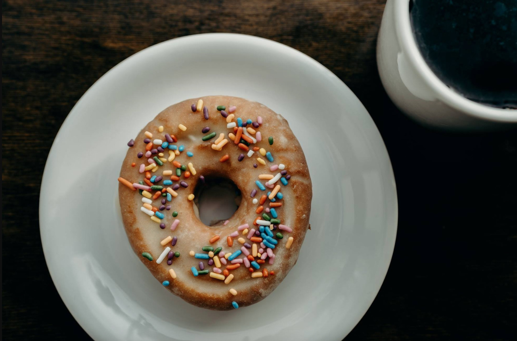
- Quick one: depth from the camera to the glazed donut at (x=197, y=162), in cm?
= 24
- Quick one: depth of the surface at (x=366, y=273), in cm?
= 25
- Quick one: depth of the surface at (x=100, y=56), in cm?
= 26
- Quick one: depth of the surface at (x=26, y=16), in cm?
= 26
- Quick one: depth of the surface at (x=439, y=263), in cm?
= 26
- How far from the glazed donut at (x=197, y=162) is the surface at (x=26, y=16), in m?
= 0.11
